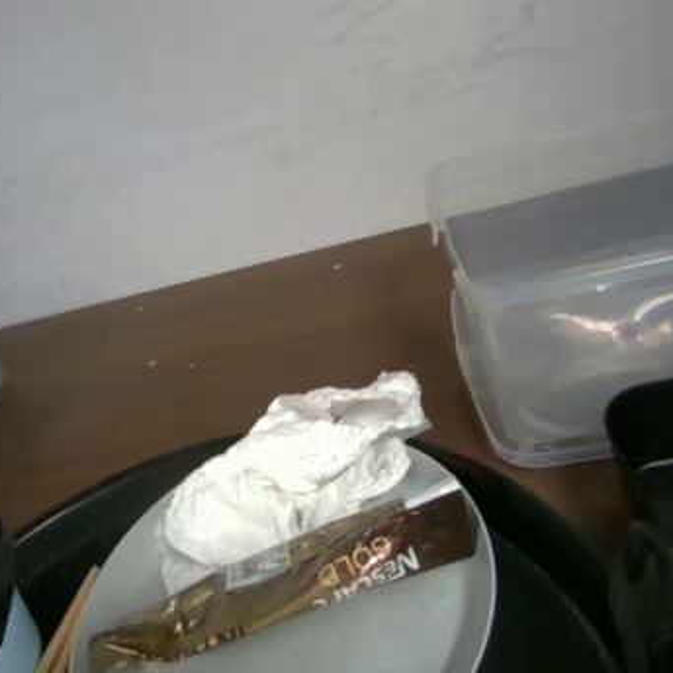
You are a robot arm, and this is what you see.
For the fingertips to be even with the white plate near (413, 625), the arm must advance 11.2 centimetres.
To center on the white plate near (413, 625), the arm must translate right.
